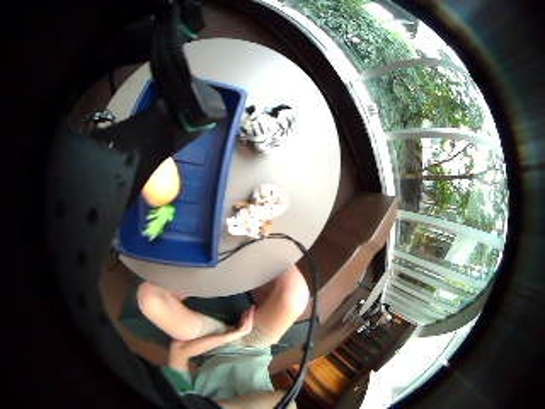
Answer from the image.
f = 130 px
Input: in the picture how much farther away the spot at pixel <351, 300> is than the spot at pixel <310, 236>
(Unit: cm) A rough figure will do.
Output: 105 centimetres
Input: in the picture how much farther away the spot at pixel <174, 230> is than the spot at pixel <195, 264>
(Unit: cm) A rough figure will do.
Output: 5 centimetres
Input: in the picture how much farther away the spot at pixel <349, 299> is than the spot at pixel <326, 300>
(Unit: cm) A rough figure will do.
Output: 89 centimetres
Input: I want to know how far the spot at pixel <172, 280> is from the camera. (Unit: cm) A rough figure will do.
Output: 27 centimetres
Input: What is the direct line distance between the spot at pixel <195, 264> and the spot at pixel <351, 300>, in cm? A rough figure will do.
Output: 245 centimetres
